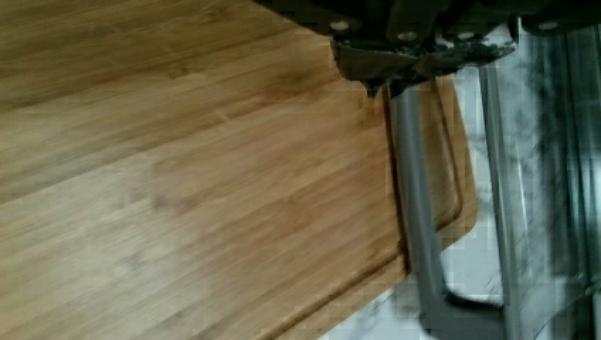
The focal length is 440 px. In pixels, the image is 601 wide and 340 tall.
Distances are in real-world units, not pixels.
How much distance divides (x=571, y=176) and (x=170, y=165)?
0.335 meters

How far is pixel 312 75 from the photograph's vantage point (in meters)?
0.265

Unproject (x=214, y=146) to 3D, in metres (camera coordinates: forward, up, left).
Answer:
(0.233, 0.010, 0.049)

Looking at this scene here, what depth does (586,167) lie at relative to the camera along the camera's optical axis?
36.6 centimetres

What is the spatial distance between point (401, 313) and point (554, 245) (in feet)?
0.562

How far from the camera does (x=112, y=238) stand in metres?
0.208

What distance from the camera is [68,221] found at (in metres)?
0.200

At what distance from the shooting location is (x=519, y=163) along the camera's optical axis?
37.3 cm

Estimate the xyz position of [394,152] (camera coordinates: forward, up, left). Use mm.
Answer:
(285, 9, -57)

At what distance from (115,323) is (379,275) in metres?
0.154

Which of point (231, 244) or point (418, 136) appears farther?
point (418, 136)

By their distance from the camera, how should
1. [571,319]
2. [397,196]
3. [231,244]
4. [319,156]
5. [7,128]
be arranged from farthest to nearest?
[571,319]
[397,196]
[319,156]
[231,244]
[7,128]

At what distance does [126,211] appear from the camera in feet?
0.694

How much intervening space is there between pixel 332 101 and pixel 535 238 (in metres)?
0.235

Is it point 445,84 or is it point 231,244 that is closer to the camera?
point 231,244

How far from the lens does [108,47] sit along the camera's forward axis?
0.693 feet

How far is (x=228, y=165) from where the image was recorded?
236 millimetres

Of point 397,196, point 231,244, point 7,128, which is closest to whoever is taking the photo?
point 7,128

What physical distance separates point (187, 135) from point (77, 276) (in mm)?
84

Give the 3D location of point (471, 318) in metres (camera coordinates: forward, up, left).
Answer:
(0.260, -0.090, -0.097)

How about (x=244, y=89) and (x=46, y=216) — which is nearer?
(x=46, y=216)

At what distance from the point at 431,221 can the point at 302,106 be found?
0.110 m

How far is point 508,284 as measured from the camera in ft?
0.804
